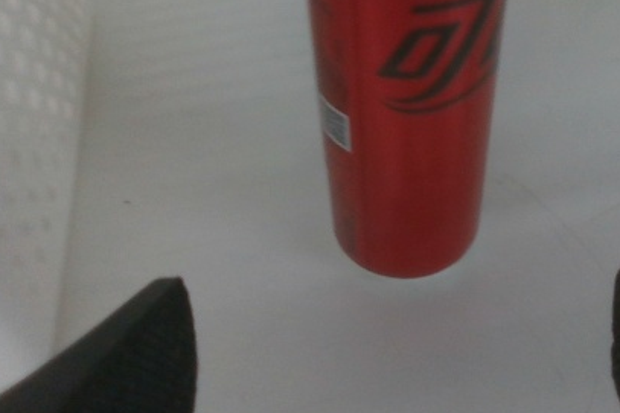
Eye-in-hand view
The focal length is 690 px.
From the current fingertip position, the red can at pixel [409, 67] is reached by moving 0.2 centimetres right, 2.6 centimetres up and 7.3 centimetres forward.
